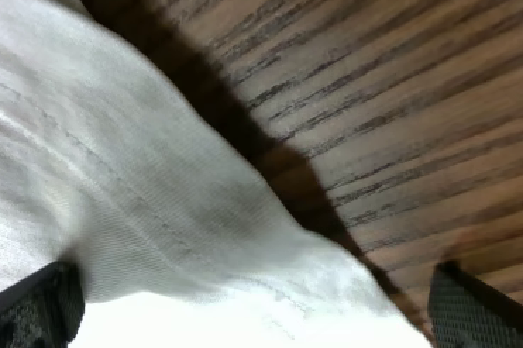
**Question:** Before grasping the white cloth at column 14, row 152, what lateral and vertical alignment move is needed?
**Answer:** Approximately 1.6 inches to the left and 1.4 inches up.

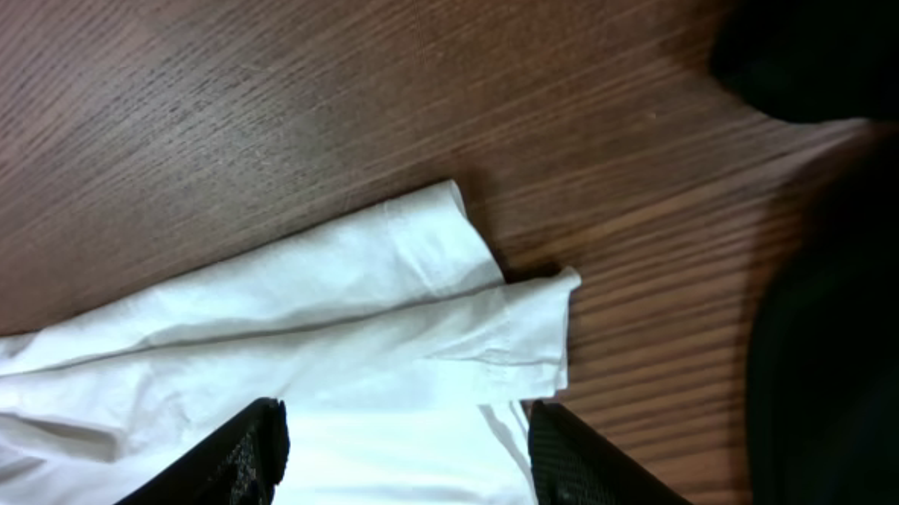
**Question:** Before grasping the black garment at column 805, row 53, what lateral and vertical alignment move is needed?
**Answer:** Approximately 3.6 inches to the right and 2.5 inches up.

